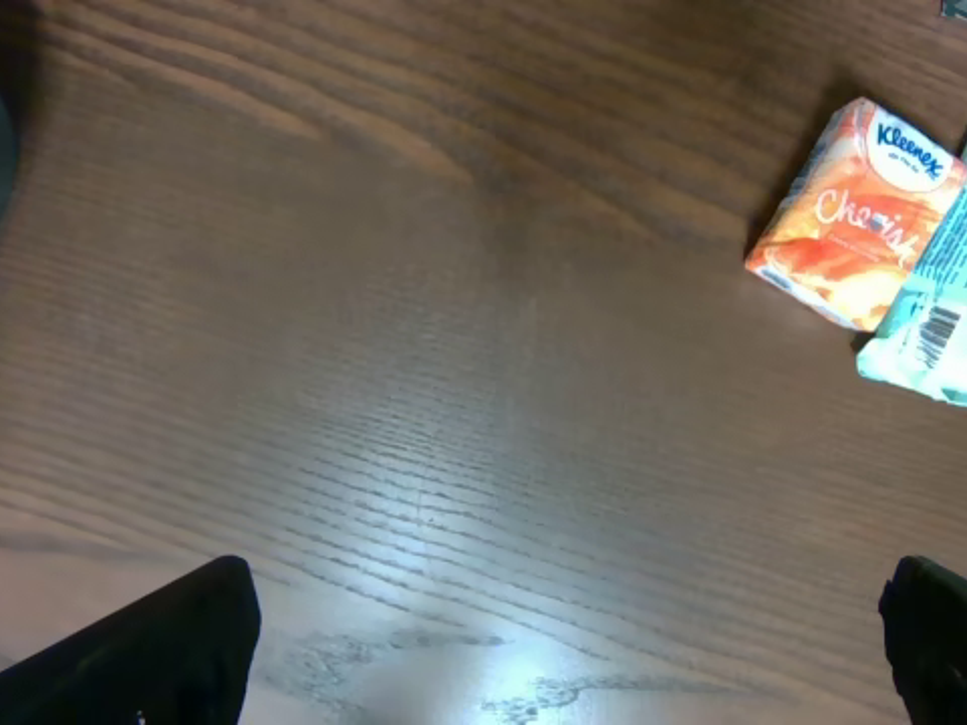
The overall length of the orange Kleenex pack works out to 7.4 cm.
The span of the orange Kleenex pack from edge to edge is 5.3 cm.
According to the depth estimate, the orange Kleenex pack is 24.1 cm from the camera.
